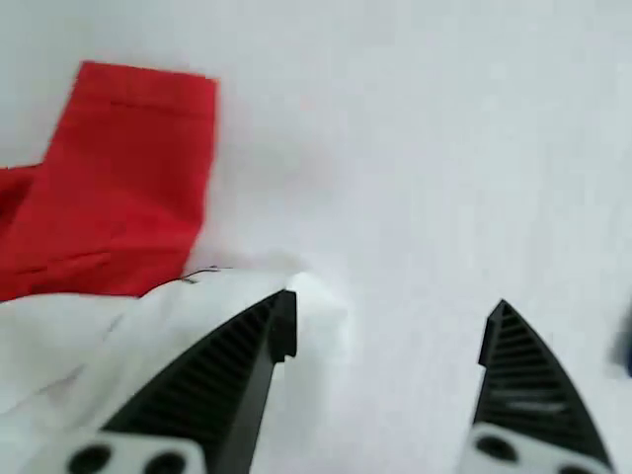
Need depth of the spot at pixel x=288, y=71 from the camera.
The camera is 199 mm from the spot at pixel x=288, y=71.
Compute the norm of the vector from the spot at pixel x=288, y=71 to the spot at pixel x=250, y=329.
My estimate is 130 mm.
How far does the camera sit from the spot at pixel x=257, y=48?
200 mm from the camera.
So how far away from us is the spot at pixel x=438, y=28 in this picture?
Close to 187 mm.
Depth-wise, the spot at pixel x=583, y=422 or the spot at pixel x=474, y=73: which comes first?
The spot at pixel x=583, y=422 is nearer.
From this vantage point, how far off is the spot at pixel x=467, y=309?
That's 197 mm.
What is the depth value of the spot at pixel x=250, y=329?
I'd estimate 112 mm.
